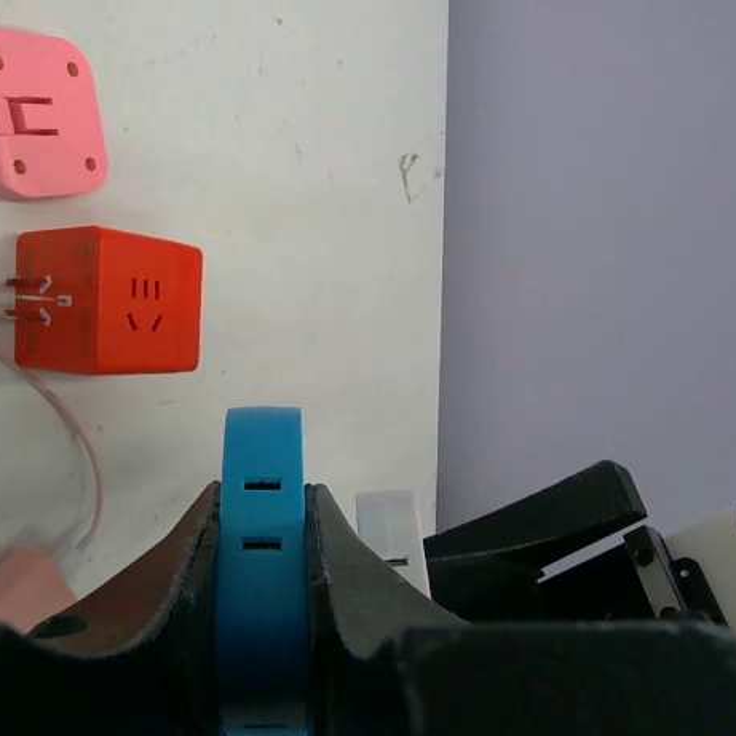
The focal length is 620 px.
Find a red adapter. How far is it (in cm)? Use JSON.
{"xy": [109, 302], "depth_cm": 24.6}
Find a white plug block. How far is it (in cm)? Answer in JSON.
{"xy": [385, 514], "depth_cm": 16.9}
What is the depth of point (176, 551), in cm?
10.0
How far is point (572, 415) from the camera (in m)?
0.673
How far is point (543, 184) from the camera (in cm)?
65.2
